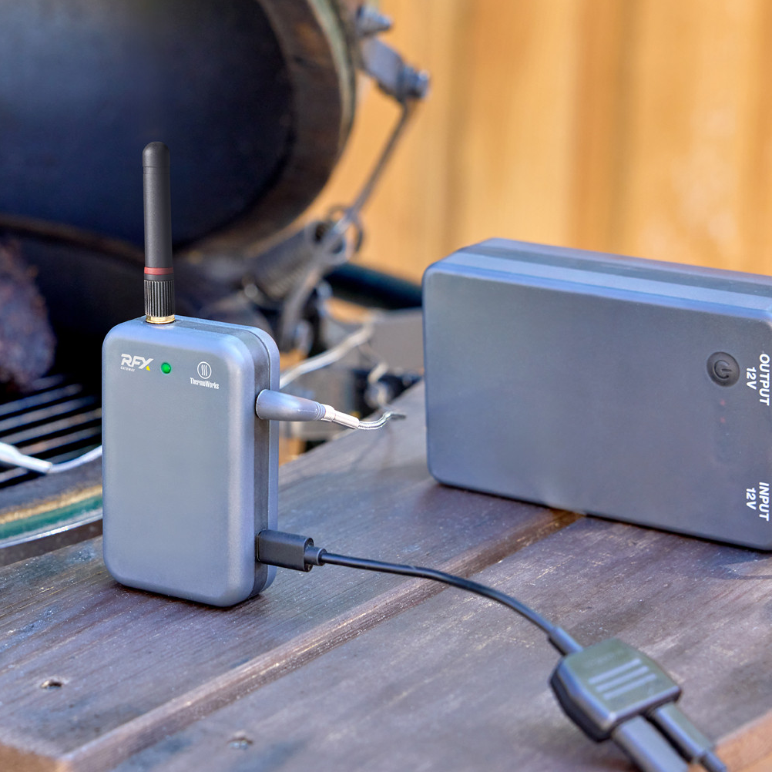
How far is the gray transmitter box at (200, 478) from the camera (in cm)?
89.9
